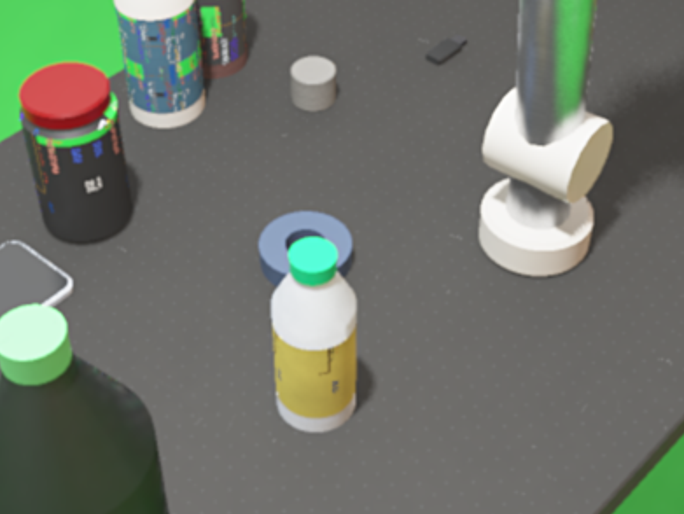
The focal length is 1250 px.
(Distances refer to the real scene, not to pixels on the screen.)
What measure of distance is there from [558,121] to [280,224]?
0.772 ft

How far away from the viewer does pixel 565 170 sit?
0.886 meters

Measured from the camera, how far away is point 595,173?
0.932m

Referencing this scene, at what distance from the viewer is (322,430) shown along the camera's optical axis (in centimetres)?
86.1

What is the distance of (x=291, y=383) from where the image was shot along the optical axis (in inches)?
32.72

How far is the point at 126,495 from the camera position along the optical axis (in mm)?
547

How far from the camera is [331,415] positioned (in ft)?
2.792

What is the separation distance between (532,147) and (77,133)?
1.086 feet

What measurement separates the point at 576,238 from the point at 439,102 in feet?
0.750

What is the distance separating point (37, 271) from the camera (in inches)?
37.69

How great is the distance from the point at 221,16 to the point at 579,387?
460 mm

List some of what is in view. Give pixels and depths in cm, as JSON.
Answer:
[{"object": "jar", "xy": [76, 151], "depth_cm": 92.0}, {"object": "bottle", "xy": [74, 502], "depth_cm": 53.4}]

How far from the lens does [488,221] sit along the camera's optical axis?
37.87 inches

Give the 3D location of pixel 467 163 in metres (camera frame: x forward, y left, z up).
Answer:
(1.060, -0.106, 0.079)

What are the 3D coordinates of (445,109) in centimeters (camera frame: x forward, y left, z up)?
(111.2, -9.1, 13.1)
